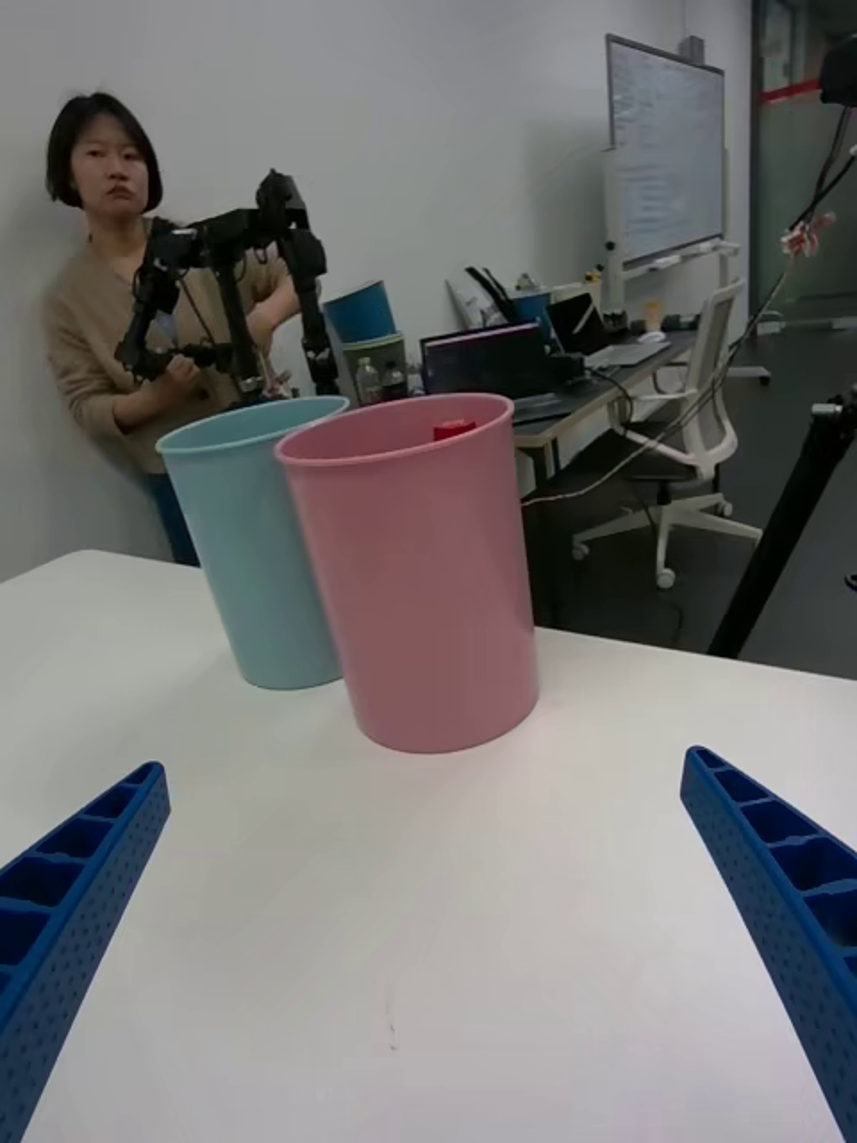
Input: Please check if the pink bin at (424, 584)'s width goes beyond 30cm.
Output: No.
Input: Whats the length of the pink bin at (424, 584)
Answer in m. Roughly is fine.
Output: 0.27m.
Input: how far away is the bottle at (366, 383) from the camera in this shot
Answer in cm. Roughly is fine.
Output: 168cm.
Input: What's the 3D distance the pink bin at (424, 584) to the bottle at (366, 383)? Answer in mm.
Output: 1330mm.
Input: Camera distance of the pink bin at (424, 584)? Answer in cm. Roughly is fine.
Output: 44cm.
